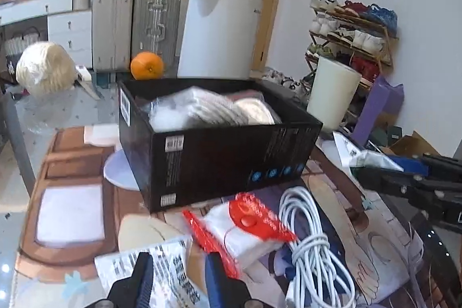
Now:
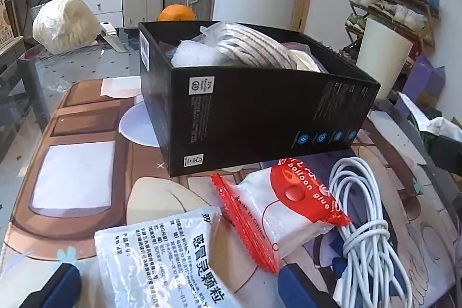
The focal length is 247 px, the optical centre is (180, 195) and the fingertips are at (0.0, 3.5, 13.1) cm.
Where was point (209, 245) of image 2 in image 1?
[186, 263]
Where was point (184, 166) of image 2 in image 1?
[161, 204]
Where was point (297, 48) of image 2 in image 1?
[253, 96]
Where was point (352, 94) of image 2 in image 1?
[296, 135]
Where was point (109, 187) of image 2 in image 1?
[101, 222]
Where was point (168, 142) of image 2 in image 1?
[149, 187]
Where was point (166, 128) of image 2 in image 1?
[147, 176]
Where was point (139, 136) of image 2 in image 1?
[122, 180]
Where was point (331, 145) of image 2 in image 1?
[281, 178]
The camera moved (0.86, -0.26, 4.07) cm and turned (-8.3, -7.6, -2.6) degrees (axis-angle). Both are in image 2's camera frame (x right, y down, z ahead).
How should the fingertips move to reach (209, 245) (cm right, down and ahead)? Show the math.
In image 1: (186, 263)
Lens distortion: small
With the camera's turn undone = (186, 263) rotated by (8.3, 7.6, 2.6) degrees = (216, 227)
Shift in y = 227 − 245 = -18 px
Pixels from centre = 227 − 195 = 32 px
Depth = (focal length × move down − pixels from centre × move ahead) ÷ shift = (247 × (-0.26) − 32 × 4.07) ÷ (-18) = (-64.22 − 130.24) ÷ (-18) = -194.46 ÷ (-18) = 10.8 cm
Right of the camera = (x − centre x) × depth ÷ focal length = (209 − 180) × 10.8 ÷ 247 = 1.3 cm
Down from the camera = (y − centre y) × depth ÷ focal length = (245 − 195) × 10.8 ÷ 247 = 2.2 cm
Offset = (right, down, depth) − fingertips = (1.3, 2.2, 10.8) − (0.0, 3.5, 13.1) = (1.3, -1.3, -2.3) cm
Would closing now pinch that exact spot? maybe
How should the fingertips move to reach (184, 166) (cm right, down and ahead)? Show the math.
In image 1: (161, 204)
Lens distortion: small
With the camera's turn undone = (161, 204) rotated by (8.3, 7.6, 2.6) degrees = (194, 168)
Shift in x = 194 − 184 = 10 px
Pixels from centre = 194 − 180 = 14 px
Depth = (focal length × move right − pixels from centre × move ahead) ÷ shift = (247 × 0.86 − 14 × 4.07) ÷ 10 = (212.42 − 56.98) ÷ 10 = 155.44 ÷ 10 = 15.5 cm
Right of the camera = (x − centre x) × depth ÷ focal length = (184 − 180) × 15.5 ÷ 247 = 0.3 cm
Down from the camera = (y − centre y) × depth ÷ focal length = (166 − 195) × 15.5 ÷ 247 = -1.8 cm
Offset = (right, down, depth) − fingertips = (0.3, -1.8, 15.5) − (0.0, 3.5, 13.1) = (0.3, -5.3, 2.4) cm
Would closing now pinch that exact spot? no
